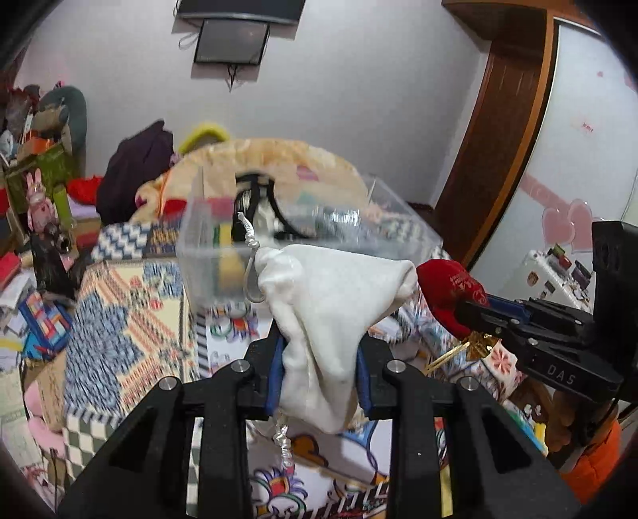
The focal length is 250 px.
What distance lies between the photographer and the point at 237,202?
225mm

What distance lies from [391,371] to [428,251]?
199mm

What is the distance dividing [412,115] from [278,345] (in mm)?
2102

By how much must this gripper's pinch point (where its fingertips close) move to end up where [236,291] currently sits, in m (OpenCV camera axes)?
(-0.071, -0.006, 0.071)

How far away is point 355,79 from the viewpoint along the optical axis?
133.8 cm

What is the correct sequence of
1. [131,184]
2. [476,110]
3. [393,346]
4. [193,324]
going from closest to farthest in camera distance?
[193,324] < [393,346] < [131,184] < [476,110]

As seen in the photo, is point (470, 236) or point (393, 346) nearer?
point (393, 346)

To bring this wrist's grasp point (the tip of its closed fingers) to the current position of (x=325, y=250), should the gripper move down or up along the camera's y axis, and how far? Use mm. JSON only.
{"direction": "up", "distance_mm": 39}

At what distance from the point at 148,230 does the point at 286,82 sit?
4.698 ft

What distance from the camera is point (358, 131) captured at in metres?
1.62

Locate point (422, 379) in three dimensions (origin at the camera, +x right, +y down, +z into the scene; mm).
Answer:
(33, 40, 68)

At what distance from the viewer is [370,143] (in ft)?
5.64

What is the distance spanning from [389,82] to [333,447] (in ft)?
6.47

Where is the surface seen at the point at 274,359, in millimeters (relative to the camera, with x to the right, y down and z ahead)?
(-17, 38, 85)

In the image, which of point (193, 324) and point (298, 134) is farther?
point (298, 134)

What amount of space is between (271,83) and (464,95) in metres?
1.76

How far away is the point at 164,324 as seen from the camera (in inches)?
7.16

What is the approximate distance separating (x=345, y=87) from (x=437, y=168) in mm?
1267

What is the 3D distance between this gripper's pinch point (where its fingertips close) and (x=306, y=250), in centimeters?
3.9

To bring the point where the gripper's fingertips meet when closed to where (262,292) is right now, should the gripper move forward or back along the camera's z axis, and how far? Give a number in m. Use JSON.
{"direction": "back", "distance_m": 0.021}

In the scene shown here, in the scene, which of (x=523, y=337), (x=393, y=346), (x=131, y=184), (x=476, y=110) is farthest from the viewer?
(x=476, y=110)

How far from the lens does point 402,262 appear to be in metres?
0.13

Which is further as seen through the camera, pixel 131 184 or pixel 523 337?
pixel 131 184

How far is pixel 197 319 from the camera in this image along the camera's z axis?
19.6 centimetres

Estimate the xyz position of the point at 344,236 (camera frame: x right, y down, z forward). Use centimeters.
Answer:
(2.5, -2.0, 23.9)

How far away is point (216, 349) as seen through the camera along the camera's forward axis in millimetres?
180

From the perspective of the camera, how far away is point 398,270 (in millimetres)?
128
